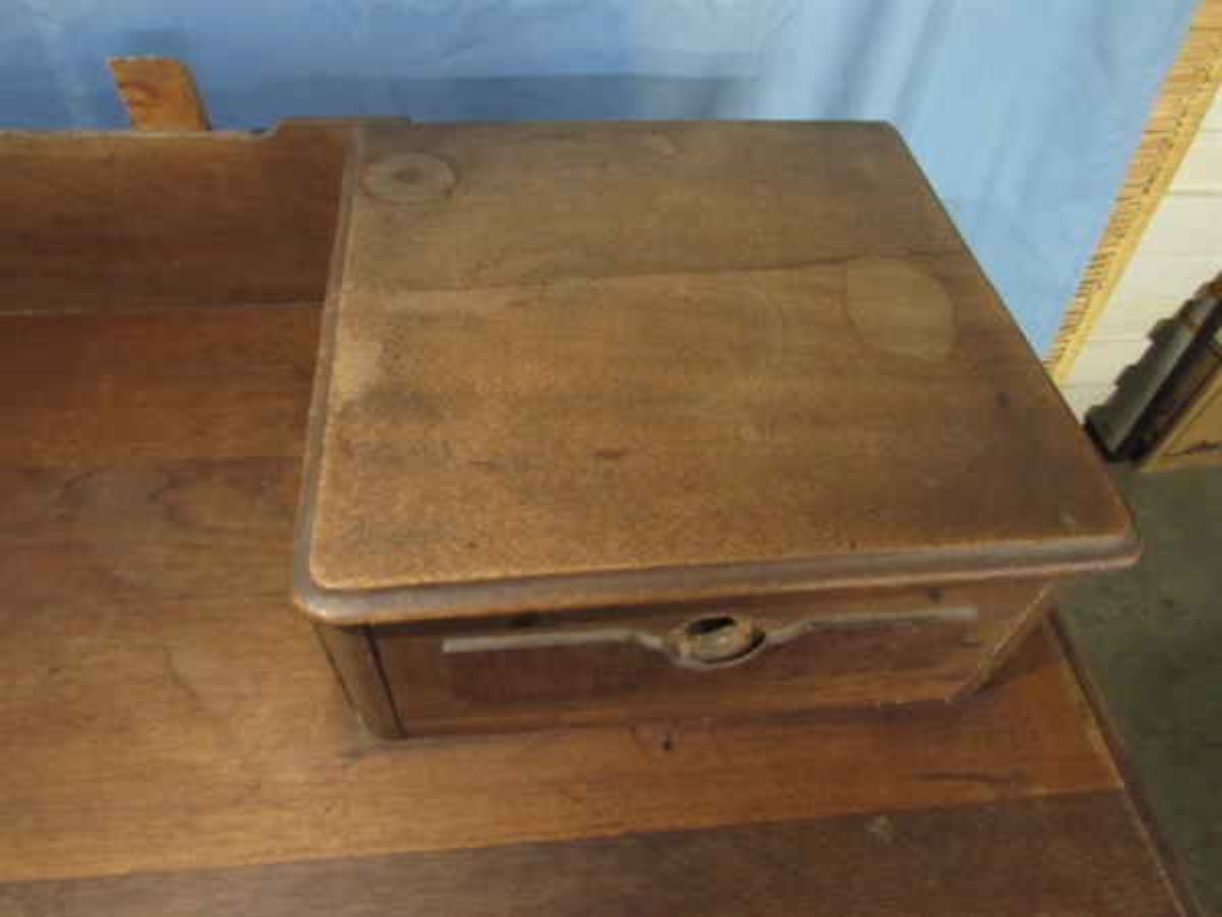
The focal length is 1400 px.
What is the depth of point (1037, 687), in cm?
54.4
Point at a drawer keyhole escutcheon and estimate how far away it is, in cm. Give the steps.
Pixel: (715, 640)
Endpoints: (667, 646), (762, 634)
Size in the image = sqrt((762 - 667)^2 + (646 - 634)^2) = 96 px
Real size ≈ 3.2 cm
Depth = focal length * real size / size in the image = 1400 * 3.2 / 96 = 46.7 cm
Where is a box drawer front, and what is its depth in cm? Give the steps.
Pixel: (703, 655)
Endpoints: (385, 679), (1039, 606)
Size in the image = sqrt((1039 - 385)^2 + (679 - 606)^2) = 658 px
Real size ≈ 22.6 cm
Depth = focal length * real size / size in the image = 1400 * 22.6 / 658 = 48.1 cm
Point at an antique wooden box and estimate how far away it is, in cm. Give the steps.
Pixel: (673, 428)
Endpoints: (318, 404), (1100, 465)
Size in the image = sqrt((1100 - 318)^2 + (465 - 404)^2) = 784 px
Real size ≈ 26.8 cm
Depth = focal length * real size / size in the image = 1400 * 26.8 / 784 = 47.9 cm
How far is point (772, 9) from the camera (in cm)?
63.5
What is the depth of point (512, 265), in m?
0.516
